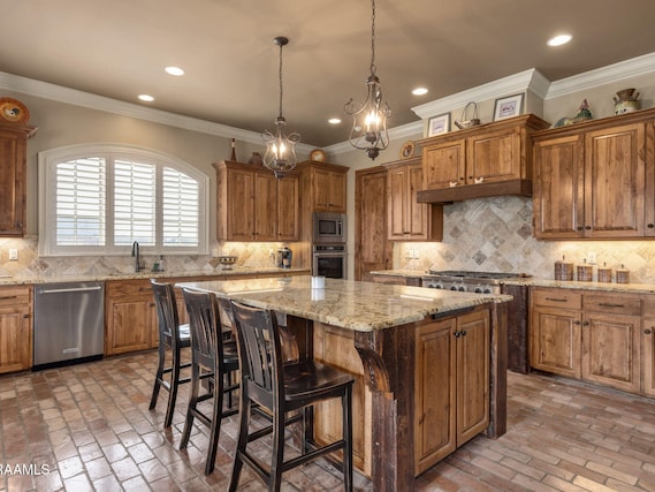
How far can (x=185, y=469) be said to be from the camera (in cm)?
216

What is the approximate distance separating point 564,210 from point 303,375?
3.31 m

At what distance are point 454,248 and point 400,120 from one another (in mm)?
2000

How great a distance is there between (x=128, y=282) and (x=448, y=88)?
4275 millimetres

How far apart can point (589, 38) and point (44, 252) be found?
19.1 ft

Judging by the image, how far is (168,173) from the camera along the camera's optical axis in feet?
17.2

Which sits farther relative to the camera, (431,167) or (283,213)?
(283,213)

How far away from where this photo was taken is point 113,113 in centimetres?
474

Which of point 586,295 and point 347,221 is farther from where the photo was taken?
point 347,221

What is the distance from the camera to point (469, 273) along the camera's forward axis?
465 centimetres

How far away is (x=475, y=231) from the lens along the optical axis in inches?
195

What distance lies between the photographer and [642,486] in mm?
2070

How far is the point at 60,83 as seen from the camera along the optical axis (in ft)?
13.7

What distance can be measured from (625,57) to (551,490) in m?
3.85

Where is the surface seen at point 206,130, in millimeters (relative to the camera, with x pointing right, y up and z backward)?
(-1790, 1700, -5613)

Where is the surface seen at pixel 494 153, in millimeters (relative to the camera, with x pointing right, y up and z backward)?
(1804, 997, -4217)

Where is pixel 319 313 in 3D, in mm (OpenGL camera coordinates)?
(-41, -330, -1865)

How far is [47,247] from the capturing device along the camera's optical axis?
4255mm

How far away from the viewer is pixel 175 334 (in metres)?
2.66

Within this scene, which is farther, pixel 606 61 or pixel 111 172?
pixel 111 172

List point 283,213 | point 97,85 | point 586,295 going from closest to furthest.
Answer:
point 586,295
point 97,85
point 283,213

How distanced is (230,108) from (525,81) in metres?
3.47

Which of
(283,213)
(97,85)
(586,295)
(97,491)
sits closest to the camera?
(97,491)
